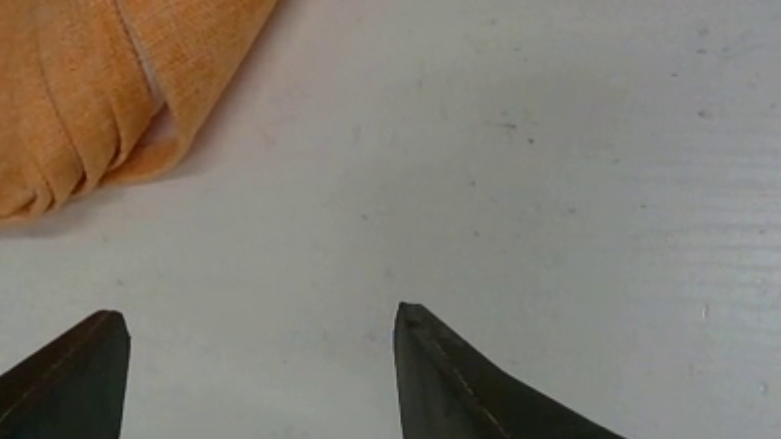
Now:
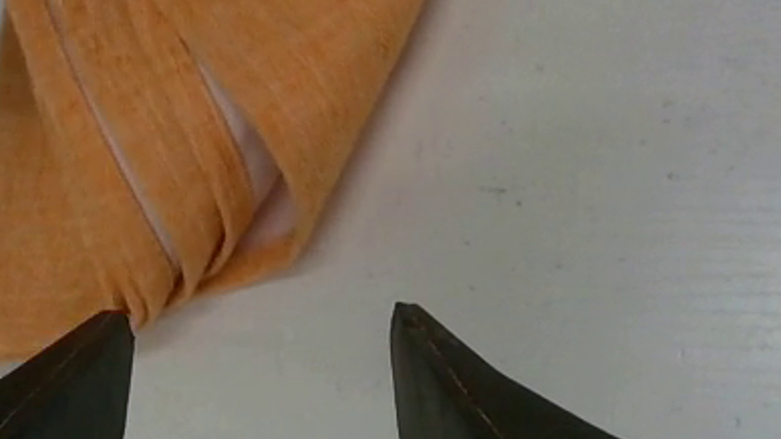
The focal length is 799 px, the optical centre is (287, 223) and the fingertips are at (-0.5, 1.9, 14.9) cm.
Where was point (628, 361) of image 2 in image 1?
[643, 318]
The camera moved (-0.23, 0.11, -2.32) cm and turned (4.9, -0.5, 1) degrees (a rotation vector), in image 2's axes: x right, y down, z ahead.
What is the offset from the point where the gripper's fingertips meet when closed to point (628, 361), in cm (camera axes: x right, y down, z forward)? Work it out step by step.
Match in image 1: (643, 318)
Lens distortion: small
With the camera's turn undone = (643, 318) rotated by (-4.9, 0.5, -1) degrees = (659, 382)
Disparity in x = 659 - 628 = 31 px
Pixels from centre = 659 - 287 = 372 px
Depth = (focal length · move right - pixels from centre · move ahead) / disparity = (799 · (-0.23) - 372 · (-2.32)) / 31 = (-183.77 - (-863.04)) / 31 = 679.27 / 31 = 21.9 cm
Right of the camera = (x - centre x) · depth / focal length = (628 - 287) · 21.9 / 799 = 9.3 cm
Down from the camera = (y - centre y) · depth / focal length = (361 - 223) · 21.9 / 799 = 3.8 cm
From the fingertips = (right, down, depth) - fingertips = (9.3, 3.8, 21.9) - (-0.5, 1.9, 14.9) = (9.8, 1.9, 7.0) cm
If I closed now, would that point be between the fingertips? no
